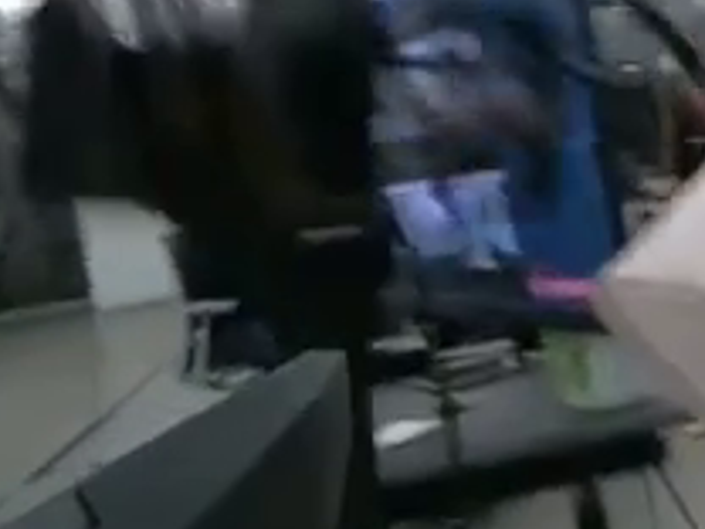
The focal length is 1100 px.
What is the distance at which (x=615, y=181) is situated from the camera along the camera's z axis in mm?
976

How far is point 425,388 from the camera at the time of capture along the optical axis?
1.476 meters

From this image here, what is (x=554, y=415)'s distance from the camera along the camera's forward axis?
1239mm

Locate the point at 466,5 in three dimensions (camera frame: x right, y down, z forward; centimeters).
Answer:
(11.7, -26.0, 108.5)

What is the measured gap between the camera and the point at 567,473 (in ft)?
3.834

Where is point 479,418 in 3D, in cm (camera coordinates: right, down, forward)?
(15.4, 18.0, 128.6)

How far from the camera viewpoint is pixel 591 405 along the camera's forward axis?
1229 millimetres

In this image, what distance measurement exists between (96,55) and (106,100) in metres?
0.012

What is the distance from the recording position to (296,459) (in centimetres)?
9.2

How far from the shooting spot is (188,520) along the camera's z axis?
7.5 cm

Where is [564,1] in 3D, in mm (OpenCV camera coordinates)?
(187, -230, 932)

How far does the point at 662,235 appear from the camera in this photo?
1.883 ft

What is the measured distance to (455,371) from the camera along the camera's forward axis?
1.521 m
